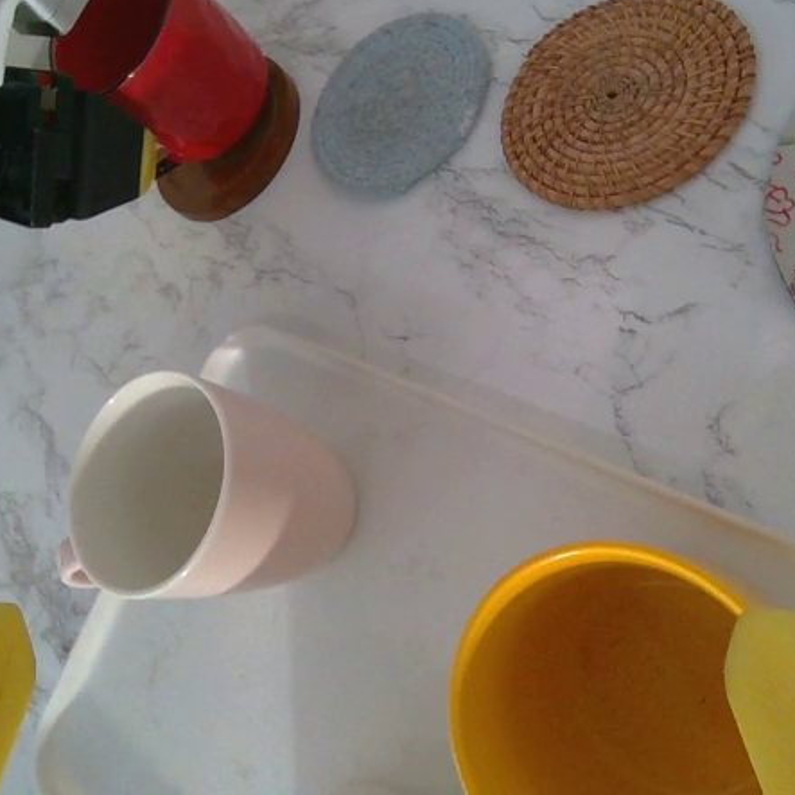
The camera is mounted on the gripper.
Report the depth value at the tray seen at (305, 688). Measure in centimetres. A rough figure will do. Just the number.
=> 31
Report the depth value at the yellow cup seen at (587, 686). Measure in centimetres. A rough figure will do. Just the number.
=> 24
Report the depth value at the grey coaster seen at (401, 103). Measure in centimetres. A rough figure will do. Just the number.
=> 37
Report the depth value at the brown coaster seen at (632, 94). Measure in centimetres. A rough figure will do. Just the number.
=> 30
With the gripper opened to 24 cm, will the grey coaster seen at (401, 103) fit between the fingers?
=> yes
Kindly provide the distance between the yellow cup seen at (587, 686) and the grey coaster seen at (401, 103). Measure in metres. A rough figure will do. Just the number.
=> 0.29
